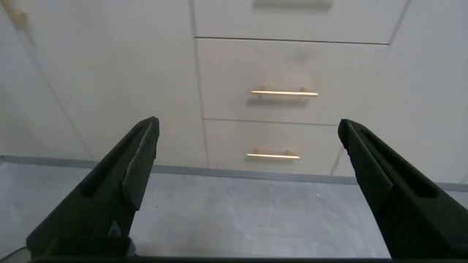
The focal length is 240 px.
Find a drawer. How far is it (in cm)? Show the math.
Position in the image: (358, 21)
Edges: (195, 21), (397, 21)
Size in the image = 397 - 195 = 202 px
True size ≈ 40.6 cm
Depth = focal length × true size / size in the image = 240 × 40.6 / 202 = 48.2 cm
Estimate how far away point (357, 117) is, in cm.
65.0
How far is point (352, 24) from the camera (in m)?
0.486
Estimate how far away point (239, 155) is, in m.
0.798
